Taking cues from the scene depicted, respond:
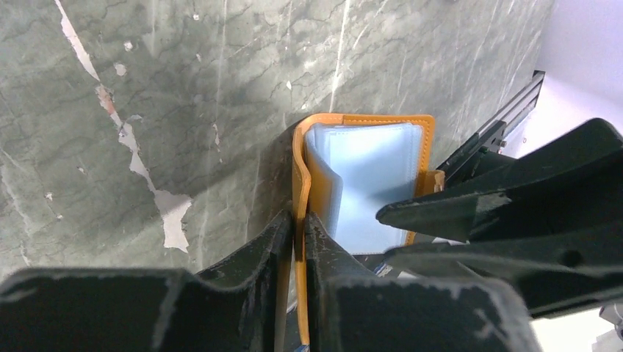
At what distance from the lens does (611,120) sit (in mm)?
535

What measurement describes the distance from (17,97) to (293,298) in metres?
0.211

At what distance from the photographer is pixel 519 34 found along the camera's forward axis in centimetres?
40.2

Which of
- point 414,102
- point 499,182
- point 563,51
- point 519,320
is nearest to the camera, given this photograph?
point 519,320

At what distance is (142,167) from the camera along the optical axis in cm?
13.2

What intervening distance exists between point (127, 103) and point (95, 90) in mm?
11

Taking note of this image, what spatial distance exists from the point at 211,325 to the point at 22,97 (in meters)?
0.105

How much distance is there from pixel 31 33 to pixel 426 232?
200 millimetres

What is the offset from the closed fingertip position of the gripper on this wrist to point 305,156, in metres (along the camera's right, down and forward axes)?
(0.003, -0.029, 0.025)

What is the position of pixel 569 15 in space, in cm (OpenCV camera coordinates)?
(41.8, -26.3, 50.8)

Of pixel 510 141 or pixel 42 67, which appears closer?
pixel 42 67

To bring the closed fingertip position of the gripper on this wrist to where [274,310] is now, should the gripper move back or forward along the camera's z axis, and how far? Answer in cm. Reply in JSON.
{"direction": "back", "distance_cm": 6.1}

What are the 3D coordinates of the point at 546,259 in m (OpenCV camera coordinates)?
(0.105, 0.036, 0.140)

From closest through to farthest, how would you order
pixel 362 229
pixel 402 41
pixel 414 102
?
pixel 362 229, pixel 402 41, pixel 414 102

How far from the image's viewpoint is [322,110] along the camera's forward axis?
19.7cm

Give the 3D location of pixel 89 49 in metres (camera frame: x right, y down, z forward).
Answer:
(-0.075, -0.044, 0.106)

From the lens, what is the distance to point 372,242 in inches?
8.33

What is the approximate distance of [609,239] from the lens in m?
0.132

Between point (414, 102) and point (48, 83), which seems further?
point (414, 102)

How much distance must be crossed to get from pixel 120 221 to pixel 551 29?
684 mm

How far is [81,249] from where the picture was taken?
0.127m

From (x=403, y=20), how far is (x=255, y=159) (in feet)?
0.484

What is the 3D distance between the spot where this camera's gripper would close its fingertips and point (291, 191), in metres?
0.055

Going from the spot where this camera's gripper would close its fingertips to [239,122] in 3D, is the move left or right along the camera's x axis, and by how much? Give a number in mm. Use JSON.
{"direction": "left", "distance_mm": 30}

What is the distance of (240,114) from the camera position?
15.7 centimetres

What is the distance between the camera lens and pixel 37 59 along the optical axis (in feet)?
0.321

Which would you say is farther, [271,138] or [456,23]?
[456,23]
